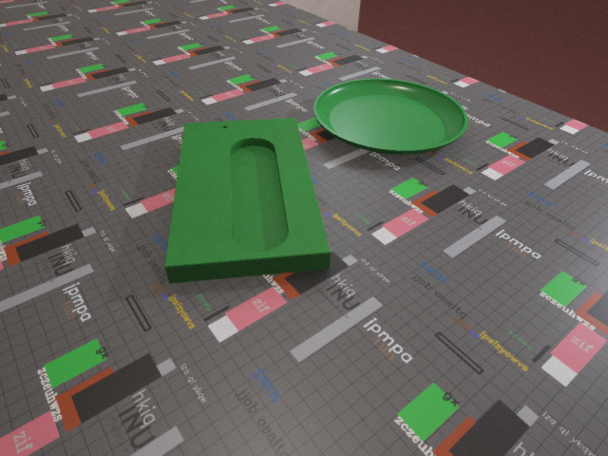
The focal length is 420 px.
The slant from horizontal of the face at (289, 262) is 90 deg.
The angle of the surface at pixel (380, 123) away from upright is 90 deg.
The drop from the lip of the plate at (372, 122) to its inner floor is 13 mm.
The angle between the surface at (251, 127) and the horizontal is 0 deg.
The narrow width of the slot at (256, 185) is 44 mm.
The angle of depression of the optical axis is 42 deg.
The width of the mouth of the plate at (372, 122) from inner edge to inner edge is 167 mm.
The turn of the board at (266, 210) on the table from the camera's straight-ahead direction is 9 deg.
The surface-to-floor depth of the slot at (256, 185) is 9 mm.
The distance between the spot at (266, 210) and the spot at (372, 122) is 202 mm.
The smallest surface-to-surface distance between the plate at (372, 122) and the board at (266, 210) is 22 mm.
